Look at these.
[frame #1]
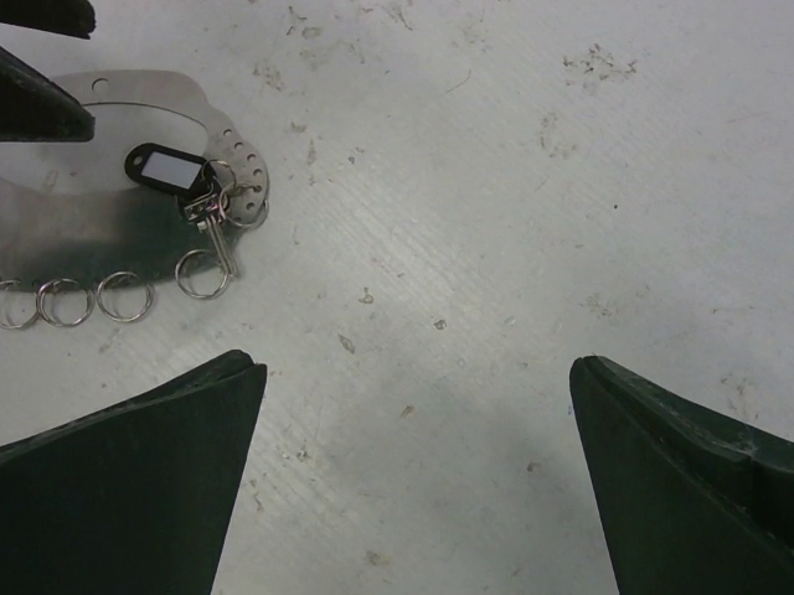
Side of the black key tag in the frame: left.
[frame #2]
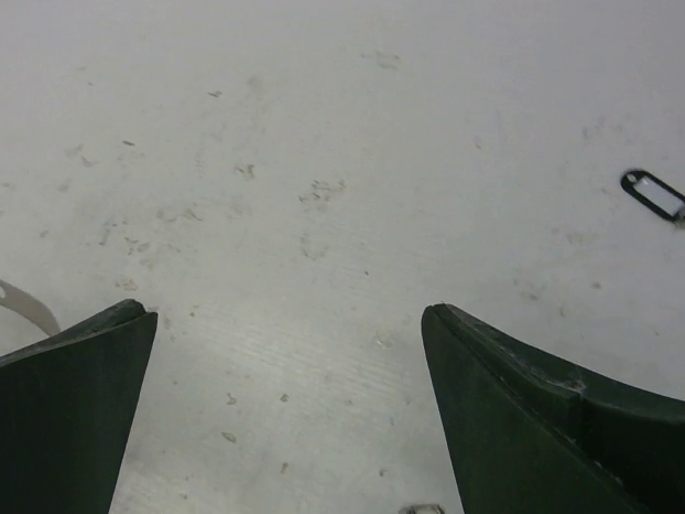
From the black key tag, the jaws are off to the left as seen in the photo.
